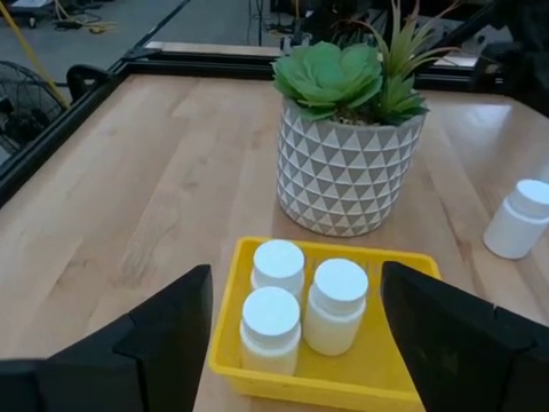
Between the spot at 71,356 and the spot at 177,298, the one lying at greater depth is the spot at 177,298.
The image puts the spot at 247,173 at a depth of 18 inches.
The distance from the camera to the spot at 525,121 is 23 inches.
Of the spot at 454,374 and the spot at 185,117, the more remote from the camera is the spot at 185,117.
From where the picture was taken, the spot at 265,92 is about 25 inches away.
